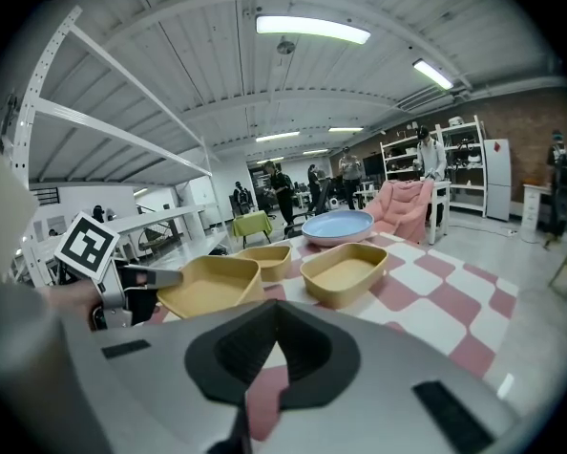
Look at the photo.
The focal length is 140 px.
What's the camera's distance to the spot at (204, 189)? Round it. The camera is 478 cm from the spot at (204, 189).
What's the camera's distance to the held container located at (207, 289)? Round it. The camera is 23 cm from the held container located at (207, 289).
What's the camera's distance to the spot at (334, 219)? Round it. The camera is 60 cm from the spot at (334, 219).
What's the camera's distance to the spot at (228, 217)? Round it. The camera is 518 cm from the spot at (228, 217).
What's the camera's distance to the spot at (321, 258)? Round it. The camera is 31 cm from the spot at (321, 258).
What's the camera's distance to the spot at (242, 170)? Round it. The camera is 508 cm from the spot at (242, 170).
